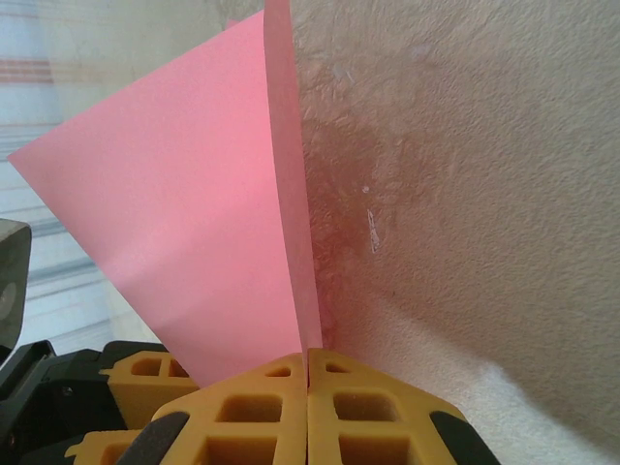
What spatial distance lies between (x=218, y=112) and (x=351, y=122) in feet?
0.129

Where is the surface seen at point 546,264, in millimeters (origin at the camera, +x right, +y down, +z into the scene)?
(46, 7, 73)

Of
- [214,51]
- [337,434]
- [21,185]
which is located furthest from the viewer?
[21,185]

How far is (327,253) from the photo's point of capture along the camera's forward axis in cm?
12.6

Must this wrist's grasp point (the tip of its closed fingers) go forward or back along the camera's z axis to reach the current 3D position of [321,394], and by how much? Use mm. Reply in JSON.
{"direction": "back", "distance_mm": 24}

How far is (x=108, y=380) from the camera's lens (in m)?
0.132

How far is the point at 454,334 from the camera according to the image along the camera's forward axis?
94 mm

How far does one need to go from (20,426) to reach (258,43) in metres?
0.128

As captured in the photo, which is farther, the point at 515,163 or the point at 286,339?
the point at 286,339

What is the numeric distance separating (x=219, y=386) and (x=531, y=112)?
0.077 meters

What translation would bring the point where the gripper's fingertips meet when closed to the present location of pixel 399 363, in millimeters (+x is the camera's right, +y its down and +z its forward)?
(26, 5, 17)

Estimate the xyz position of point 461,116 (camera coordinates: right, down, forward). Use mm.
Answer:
(32, -24, 80)

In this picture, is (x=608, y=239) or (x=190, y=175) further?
(x=190, y=175)

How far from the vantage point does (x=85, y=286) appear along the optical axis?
609 mm

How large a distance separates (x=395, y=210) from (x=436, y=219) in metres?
0.012

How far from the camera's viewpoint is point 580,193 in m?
0.066

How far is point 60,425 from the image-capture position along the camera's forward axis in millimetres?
132

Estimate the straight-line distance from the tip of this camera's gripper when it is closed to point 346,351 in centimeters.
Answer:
3.9

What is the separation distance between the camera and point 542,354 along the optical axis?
0.255 feet

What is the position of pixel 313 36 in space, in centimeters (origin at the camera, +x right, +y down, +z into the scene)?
(0.2, -5.5, 10.9)

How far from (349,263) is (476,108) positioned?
0.059 metres

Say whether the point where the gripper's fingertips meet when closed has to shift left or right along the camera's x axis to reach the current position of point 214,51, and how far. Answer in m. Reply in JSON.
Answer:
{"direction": "left", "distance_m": 0.020}

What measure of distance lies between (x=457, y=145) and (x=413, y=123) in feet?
0.042

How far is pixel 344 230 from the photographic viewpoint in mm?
117

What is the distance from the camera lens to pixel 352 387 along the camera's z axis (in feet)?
0.236

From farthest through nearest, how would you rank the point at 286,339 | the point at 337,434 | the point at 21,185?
the point at 21,185 → the point at 286,339 → the point at 337,434

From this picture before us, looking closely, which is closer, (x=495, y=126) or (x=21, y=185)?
(x=495, y=126)
